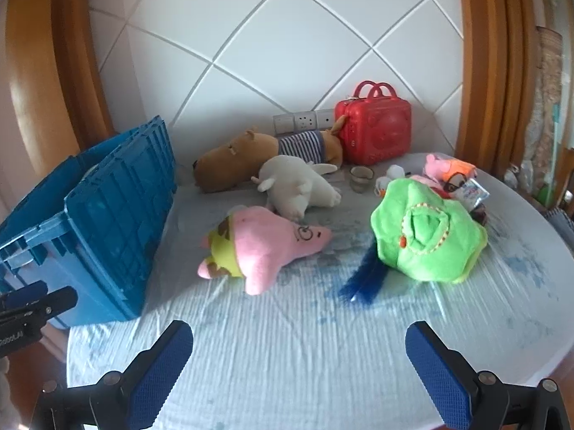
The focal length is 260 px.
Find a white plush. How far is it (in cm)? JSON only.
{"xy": [297, 182], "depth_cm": 64.3}
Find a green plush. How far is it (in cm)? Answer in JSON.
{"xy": [426, 230], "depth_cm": 44.0}
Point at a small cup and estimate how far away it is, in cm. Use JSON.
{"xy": [362, 175], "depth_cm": 75.5}
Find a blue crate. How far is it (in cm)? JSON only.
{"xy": [94, 221], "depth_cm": 31.0}
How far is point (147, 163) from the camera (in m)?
0.53
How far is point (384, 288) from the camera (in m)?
0.48
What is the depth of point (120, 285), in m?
0.36
